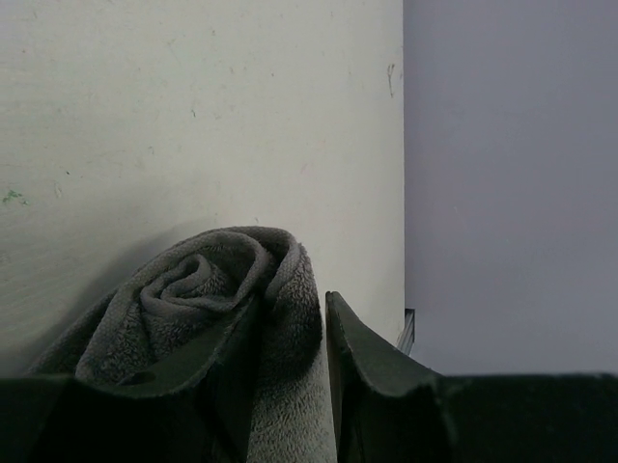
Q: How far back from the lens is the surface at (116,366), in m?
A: ~0.117 metres
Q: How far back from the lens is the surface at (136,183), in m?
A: ~0.148 metres
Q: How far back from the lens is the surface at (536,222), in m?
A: ~0.626 metres
